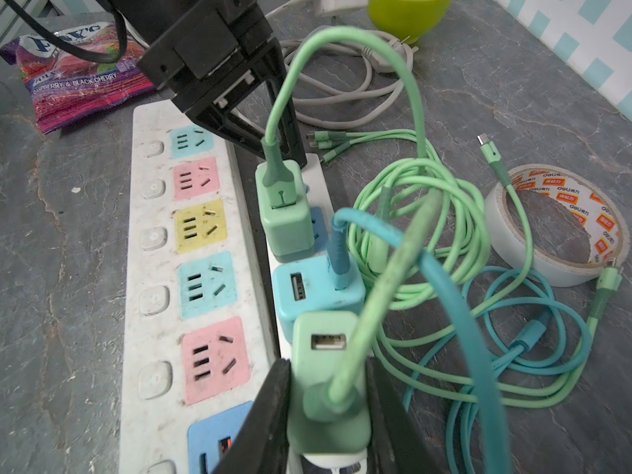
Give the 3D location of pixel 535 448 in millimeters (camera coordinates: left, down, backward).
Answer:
(-125, 112, -148)

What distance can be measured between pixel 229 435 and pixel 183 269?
3.66 inches

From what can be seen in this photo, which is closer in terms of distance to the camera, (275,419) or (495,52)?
(275,419)

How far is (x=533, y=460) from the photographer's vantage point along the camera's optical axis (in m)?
0.146

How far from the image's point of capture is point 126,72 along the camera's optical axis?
29.5 cm

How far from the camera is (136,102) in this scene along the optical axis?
0.306m

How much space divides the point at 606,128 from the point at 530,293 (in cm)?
21.6

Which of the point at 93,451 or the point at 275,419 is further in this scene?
the point at 93,451

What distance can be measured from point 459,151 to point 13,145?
44.7 cm

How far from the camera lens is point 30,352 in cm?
18.7

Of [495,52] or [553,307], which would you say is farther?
[495,52]

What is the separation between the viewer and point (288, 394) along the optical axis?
0.278 feet

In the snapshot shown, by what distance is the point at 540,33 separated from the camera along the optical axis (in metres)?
0.372

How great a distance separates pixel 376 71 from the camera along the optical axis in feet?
1.040

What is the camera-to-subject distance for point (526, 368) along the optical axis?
0.162m

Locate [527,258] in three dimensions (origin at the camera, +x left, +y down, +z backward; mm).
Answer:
(-147, 14, -177)

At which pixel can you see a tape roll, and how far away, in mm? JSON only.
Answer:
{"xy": [559, 271], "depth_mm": 173}

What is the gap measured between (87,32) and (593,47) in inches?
25.18
